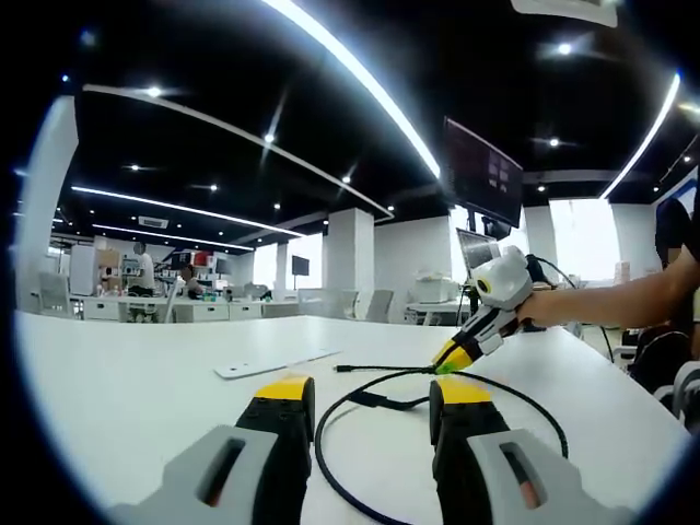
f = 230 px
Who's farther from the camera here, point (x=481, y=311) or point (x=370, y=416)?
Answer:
point (x=481, y=311)
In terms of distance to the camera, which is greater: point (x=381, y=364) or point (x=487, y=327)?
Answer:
point (x=381, y=364)
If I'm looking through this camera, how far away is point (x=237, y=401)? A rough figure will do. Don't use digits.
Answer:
twenty-one centimetres
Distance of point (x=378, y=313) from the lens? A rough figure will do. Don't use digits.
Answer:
two hundred thirty-eight centimetres
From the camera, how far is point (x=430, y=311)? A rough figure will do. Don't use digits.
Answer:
two hundred seventeen centimetres
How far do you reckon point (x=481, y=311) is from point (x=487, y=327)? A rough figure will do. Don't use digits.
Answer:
five centimetres
